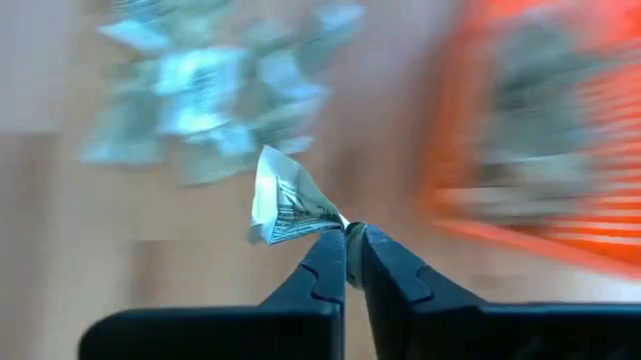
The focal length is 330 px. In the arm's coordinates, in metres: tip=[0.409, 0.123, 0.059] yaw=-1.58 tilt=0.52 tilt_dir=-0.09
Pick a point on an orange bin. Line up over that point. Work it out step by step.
Orange bin: at (591, 238)
Spot straight below the gripper: (337, 234)
Gap right in the picture ≈ 0.137 m
Gap up in the picture ≈ -0.002 m
Picture right, in the arm's axes = (cos(yaw), sin(yaw)) = (cos(-1.58), sin(-1.58)) = (-0.009, -1.000)
Picture up, in the arm's axes = (-sin(yaw), cos(yaw)) = (1.000, -0.009)
Move = gap right × picture right + gap up × picture up = 0.137 × (-0.009, -1.000) + (-0.002) × (1.000, -0.009) = (-0.003, -0.137) m
Target = tip + move = (0.409, 0.123) + (-0.003, -0.137) = (0.406, -0.014) m
Distance to move = √((-0.003)² + (-0.137)²) = 0.137 m
Lined up already (within 0.02 m)? 0.137 ≥ 0.02, so no
